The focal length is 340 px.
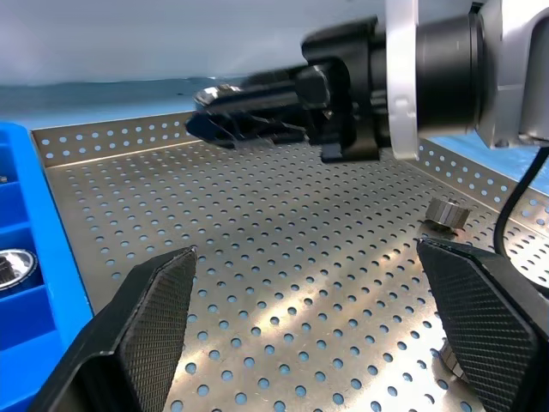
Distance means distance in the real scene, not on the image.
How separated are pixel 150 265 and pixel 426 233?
0.302 m

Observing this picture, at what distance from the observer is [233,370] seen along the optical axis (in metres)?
0.197

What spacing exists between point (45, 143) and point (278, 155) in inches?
10.02

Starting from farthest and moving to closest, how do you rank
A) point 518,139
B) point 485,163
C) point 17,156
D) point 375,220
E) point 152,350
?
point 485,163 > point 375,220 > point 17,156 > point 518,139 > point 152,350

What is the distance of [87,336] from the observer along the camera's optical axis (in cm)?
6.4

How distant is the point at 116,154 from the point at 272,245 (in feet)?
0.734

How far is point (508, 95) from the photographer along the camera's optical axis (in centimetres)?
11.9

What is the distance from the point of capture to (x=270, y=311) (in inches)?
9.21

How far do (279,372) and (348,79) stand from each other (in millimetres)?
165

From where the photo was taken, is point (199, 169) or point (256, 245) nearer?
point (256, 245)

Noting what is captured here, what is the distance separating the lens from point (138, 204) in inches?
12.39

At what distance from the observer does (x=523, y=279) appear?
71mm

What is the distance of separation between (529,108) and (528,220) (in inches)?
11.71

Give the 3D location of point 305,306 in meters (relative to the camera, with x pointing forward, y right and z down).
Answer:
(0.240, 0.021, 0.070)

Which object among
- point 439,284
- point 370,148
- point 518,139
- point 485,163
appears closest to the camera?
point 439,284

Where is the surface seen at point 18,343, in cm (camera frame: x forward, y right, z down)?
(18.3, -14.2, 7.5)

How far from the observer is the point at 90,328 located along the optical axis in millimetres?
66

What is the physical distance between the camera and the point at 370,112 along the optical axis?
0.480 ft

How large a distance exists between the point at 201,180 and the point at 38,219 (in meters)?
0.176

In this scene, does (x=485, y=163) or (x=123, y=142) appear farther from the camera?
(x=485, y=163)

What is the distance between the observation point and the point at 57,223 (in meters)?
0.199

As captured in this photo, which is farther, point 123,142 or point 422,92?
point 123,142

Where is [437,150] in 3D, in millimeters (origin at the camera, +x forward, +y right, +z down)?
(436, 209, -76)
